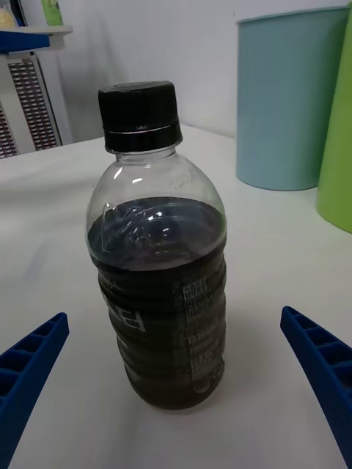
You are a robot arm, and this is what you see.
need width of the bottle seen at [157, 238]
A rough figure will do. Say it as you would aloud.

Six centimetres

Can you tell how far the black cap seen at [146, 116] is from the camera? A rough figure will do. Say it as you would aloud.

Ten centimetres

